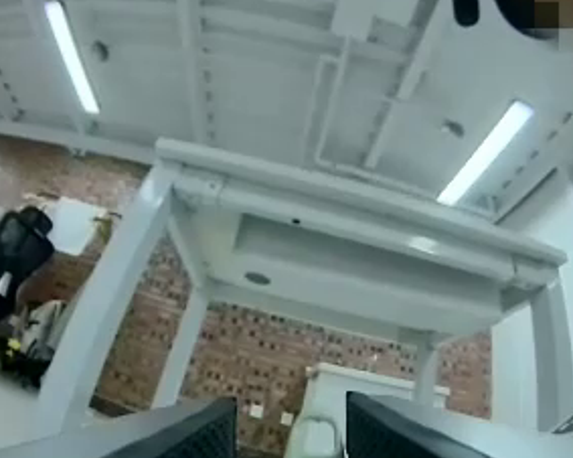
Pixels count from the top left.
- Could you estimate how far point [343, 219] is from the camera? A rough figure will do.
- 0.5 meters
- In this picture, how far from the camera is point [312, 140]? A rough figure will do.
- 3.1 meters
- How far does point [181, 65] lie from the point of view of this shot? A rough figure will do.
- 2.7 meters
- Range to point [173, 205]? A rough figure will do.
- 0.5 meters
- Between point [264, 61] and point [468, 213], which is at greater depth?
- Point [468, 213]
